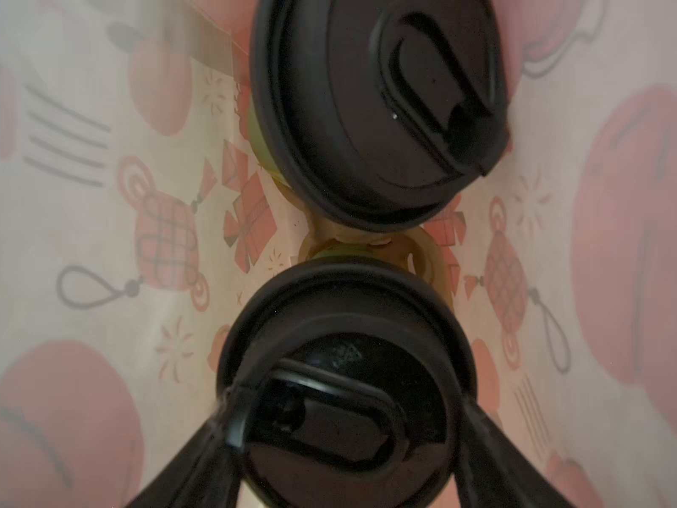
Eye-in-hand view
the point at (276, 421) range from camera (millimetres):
79
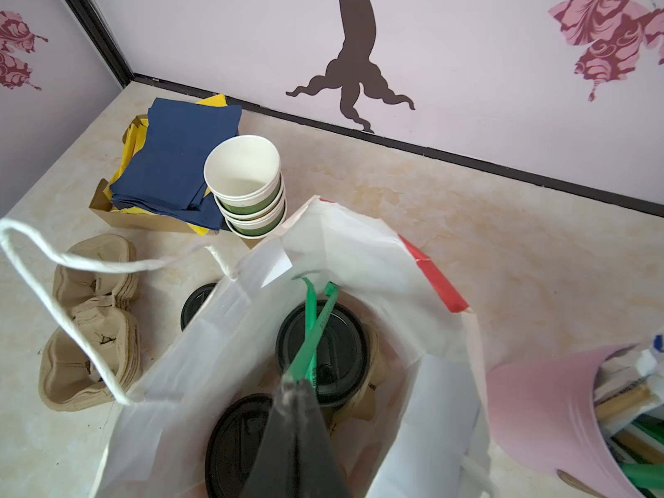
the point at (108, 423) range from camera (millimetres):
340
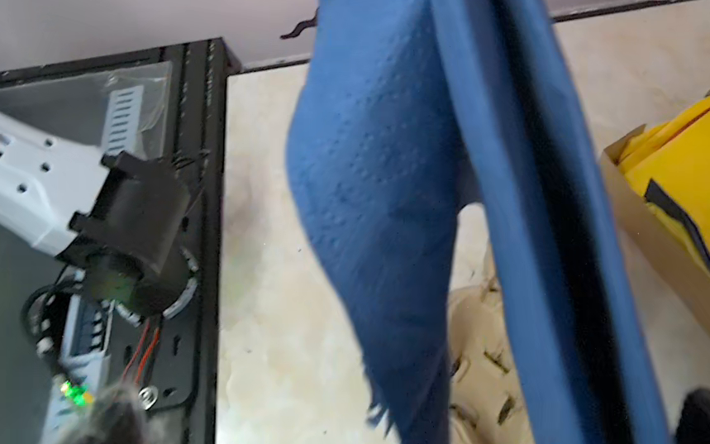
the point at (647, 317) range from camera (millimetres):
484
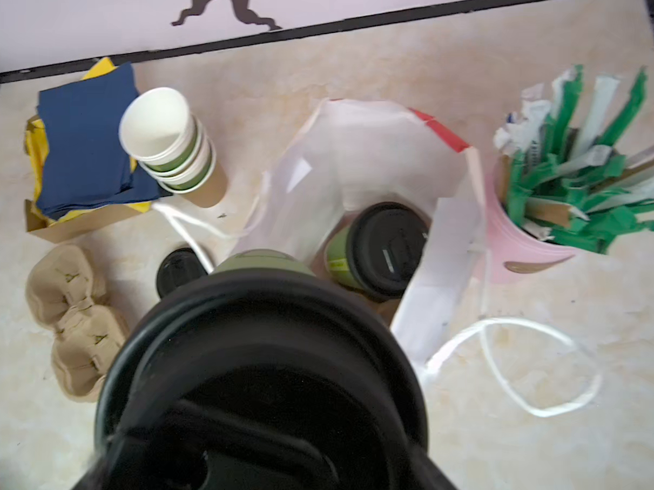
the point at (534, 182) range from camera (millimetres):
303
